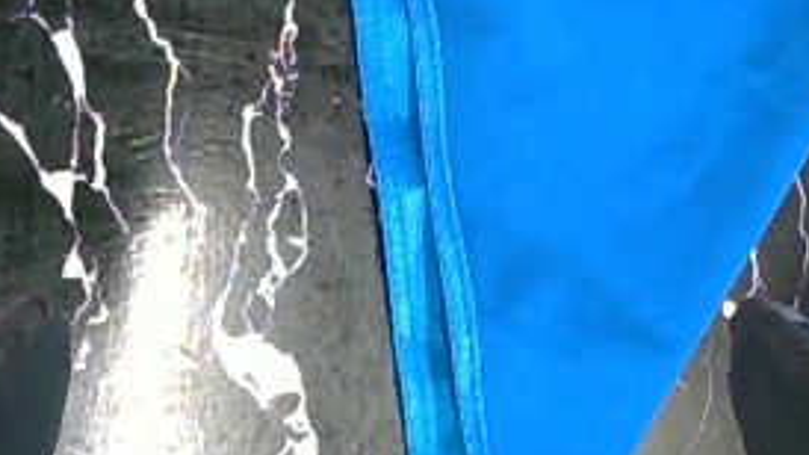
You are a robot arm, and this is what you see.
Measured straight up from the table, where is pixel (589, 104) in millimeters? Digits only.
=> 0
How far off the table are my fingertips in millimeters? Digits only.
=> 159
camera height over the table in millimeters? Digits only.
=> 295
